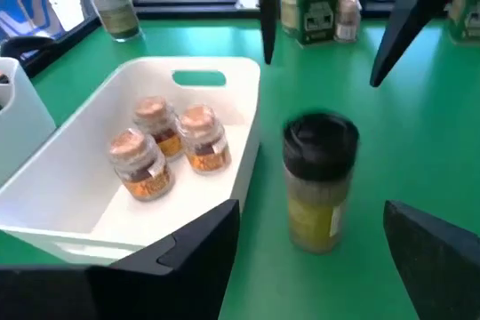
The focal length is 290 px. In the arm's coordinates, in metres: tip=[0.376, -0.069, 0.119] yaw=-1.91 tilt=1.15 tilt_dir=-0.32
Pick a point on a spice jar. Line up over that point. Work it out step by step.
Spice jar: pixel (319, 182)
Spot straight below the gripper: (298, 319)
Error right in the picture ≈ 0.013 m
Error up in the picture ≈ 0.043 m
Picture right, in the arm's axes = (cos(yaw), sin(yaw)) = (cos(-1.91), sin(-1.91)) = (-0.333, -0.943)
Picture up, in the arm's axes = (-sin(yaw), cos(yaw)) = (0.943, -0.333)
Move = error right * picture right + error up * picture up = 0.013 * (-0.333, -0.943) + 0.043 * (0.943, -0.333) = (0.036, -0.027) m
New position = tip + move = (0.376, -0.069) + (0.036, -0.027) = (0.412, -0.096) m
Distance to move = sqrt(0.036^2 + (-0.027)^2) = 0.045 m
Lined up before moving (within 0.02 m)? 0.045 >= 0.02, so no
